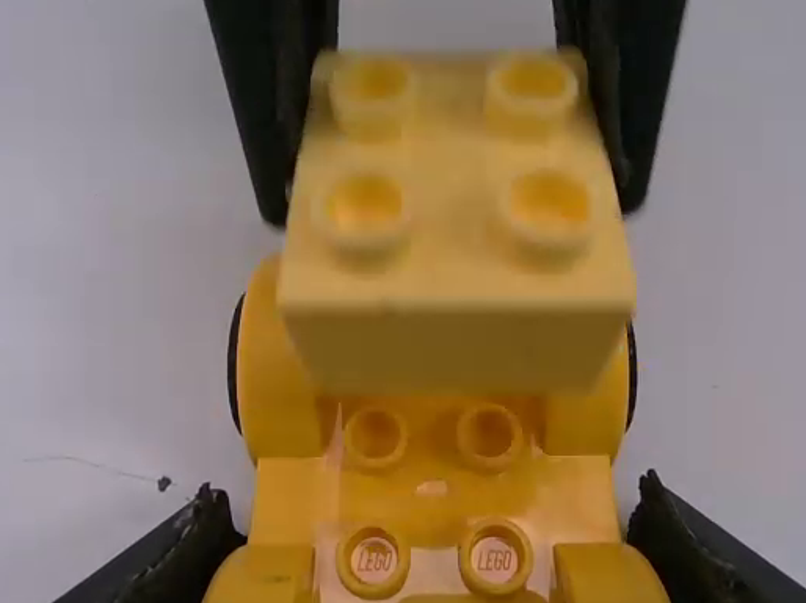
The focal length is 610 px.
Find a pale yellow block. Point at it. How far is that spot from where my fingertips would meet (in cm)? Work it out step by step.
Where the fingertips would meet: pixel (427, 523), depth ≈ 9.5 cm
Pale yellow block: pixel (458, 260), depth ≈ 5.9 cm
Ahead = object depth - fingertip depth = 5.9 - 9.5 = -3.6 cm
Right of the fingertips ≈ 0.3 cm
Down from the fingertips ≈ -3.8 cm
Distance = sqrt(ahead^2 + right^2 + down^2) = sqrt((-3.6)^2 + 0.3^2 + (-3.8)^2) = 5.2 cm
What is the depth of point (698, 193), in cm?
14.0
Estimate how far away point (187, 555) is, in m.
0.077
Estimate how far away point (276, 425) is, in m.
0.087
